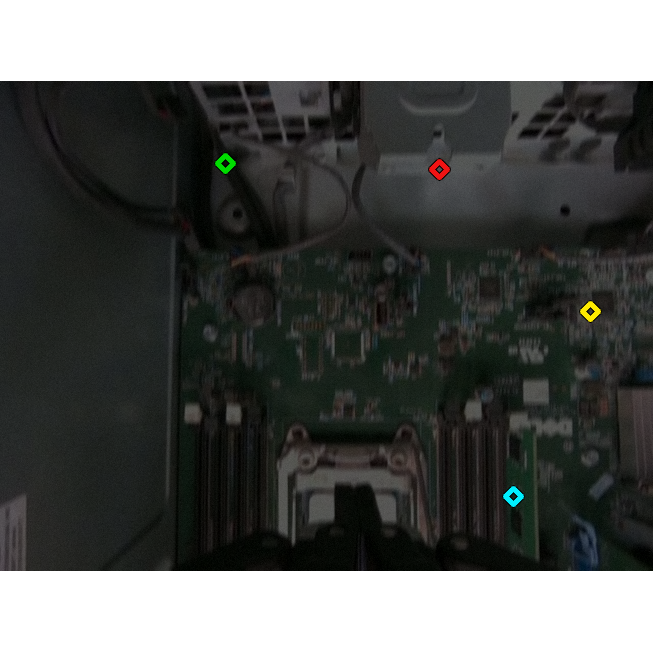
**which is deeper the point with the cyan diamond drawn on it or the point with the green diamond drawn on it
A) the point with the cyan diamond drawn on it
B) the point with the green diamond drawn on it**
B

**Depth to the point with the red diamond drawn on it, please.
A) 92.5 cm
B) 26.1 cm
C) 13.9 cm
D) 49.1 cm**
C

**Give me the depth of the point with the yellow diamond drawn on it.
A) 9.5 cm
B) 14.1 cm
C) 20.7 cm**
C

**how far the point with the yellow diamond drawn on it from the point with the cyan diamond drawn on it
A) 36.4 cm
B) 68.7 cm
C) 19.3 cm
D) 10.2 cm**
D

